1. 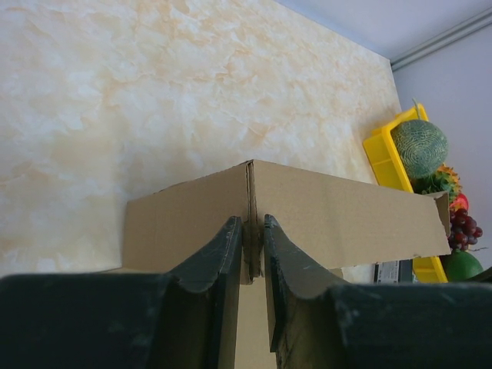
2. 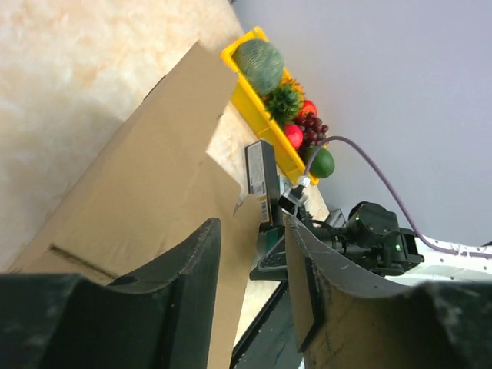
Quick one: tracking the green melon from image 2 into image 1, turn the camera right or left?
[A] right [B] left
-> A
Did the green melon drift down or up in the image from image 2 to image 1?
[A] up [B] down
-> B
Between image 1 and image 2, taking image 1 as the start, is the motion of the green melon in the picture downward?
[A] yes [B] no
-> B
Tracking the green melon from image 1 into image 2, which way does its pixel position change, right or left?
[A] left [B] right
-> A
